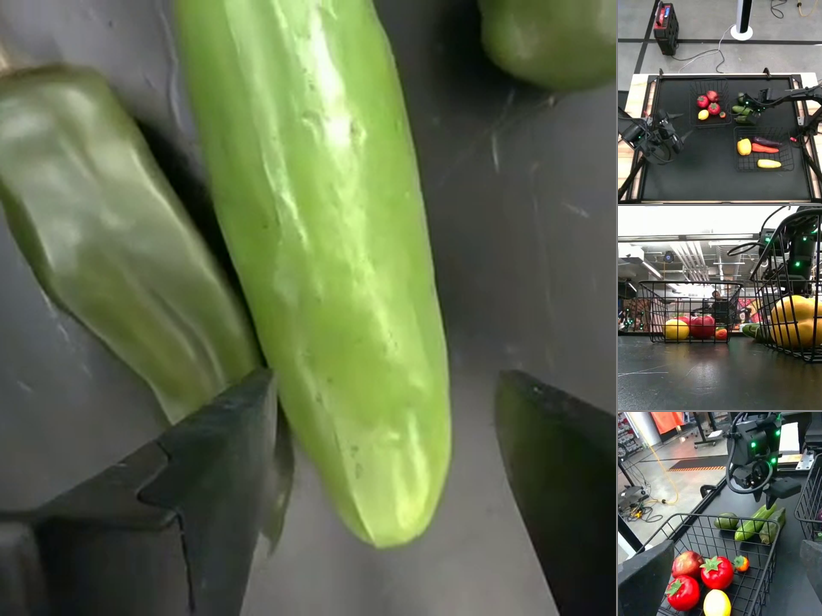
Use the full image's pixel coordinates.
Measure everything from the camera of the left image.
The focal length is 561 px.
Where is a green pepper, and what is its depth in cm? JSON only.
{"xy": [95, 257], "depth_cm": 12.4}
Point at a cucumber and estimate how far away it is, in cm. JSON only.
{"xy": [314, 257], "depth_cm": 12.4}
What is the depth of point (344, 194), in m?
0.12
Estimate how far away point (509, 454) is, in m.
0.10
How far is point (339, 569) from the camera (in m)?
0.18
